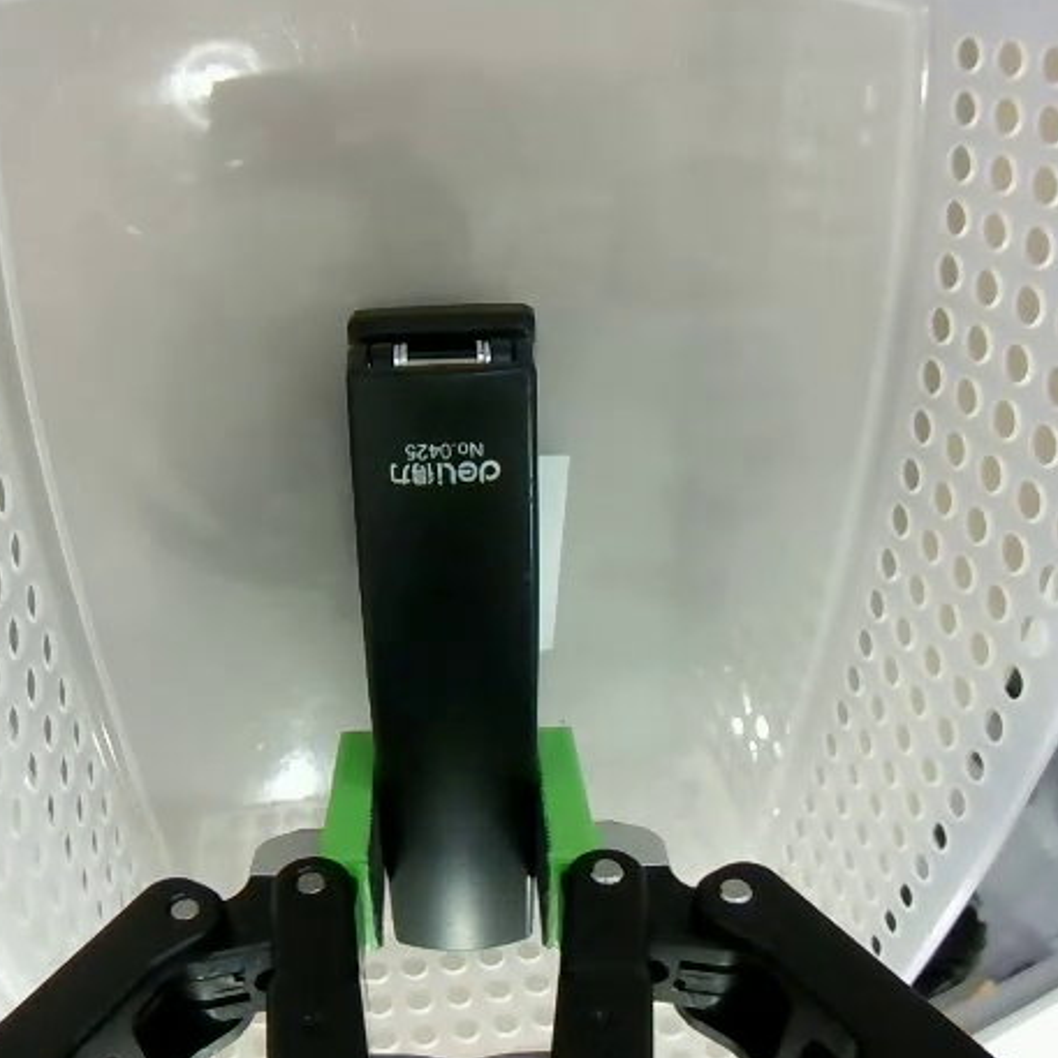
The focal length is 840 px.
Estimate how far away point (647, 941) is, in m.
0.100
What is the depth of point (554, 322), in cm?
15.5
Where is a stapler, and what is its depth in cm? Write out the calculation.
Pixel: (450, 644)
Endpoints: (363, 629), (539, 624)
Apparent span = √((539 - 363)² + (629 - 624)²) = 176 px
Real span ≈ 2.8 cm
Depth = focal length · real span / apparent span = 840 · 2.8 / 176 = 13.4 cm
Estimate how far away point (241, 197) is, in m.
0.134
